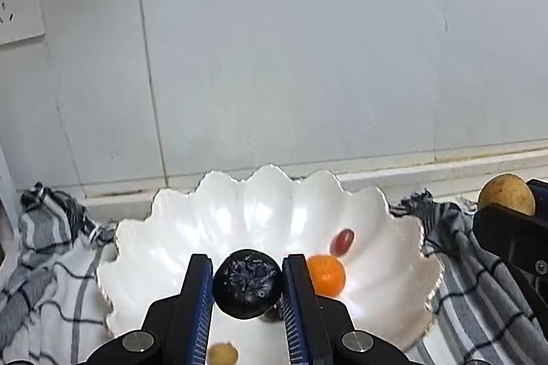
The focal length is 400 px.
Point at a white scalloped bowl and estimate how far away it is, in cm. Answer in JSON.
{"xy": [278, 215], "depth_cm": 43.2}
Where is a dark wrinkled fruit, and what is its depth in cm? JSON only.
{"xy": [249, 280], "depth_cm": 11.7}
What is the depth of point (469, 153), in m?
0.49
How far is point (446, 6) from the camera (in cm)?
39.3
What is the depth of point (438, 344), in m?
0.29
